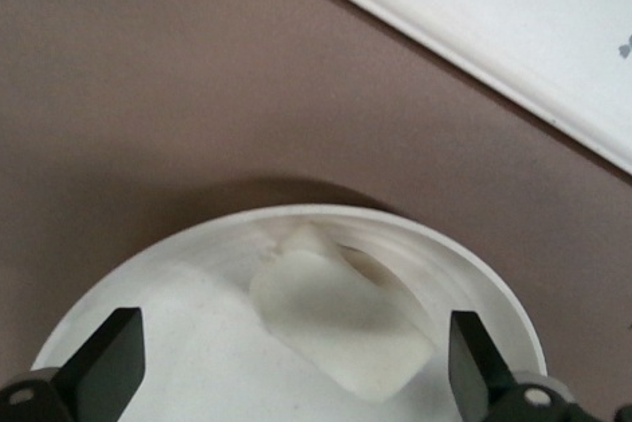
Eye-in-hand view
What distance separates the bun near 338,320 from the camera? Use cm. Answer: approx. 17.5 cm
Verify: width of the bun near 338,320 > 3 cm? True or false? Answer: true
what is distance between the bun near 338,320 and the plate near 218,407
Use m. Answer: approx. 0.071 m
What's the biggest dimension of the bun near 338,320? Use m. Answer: approx. 0.063 m
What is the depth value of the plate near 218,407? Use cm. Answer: approx. 20.4 cm
